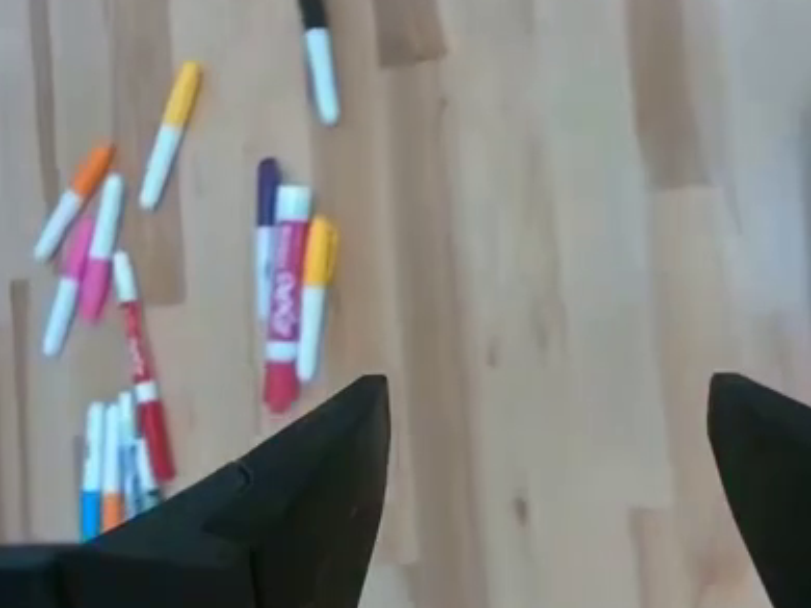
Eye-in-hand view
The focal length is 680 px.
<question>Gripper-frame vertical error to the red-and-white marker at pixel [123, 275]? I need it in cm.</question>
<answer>8 down</answer>
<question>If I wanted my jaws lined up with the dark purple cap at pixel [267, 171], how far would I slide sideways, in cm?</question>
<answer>13 left</answer>
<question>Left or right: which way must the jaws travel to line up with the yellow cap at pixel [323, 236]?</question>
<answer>left</answer>
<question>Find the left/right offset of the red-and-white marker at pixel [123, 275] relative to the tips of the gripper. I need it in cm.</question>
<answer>22 left</answer>
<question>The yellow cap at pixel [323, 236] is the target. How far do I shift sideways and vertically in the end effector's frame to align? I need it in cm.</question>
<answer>10 left and 5 down</answer>
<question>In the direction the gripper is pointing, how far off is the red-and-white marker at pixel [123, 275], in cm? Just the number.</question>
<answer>28</answer>
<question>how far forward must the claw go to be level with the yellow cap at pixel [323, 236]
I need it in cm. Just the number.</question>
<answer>25</answer>
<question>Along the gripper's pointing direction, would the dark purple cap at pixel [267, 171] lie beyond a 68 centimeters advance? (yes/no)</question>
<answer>no</answer>
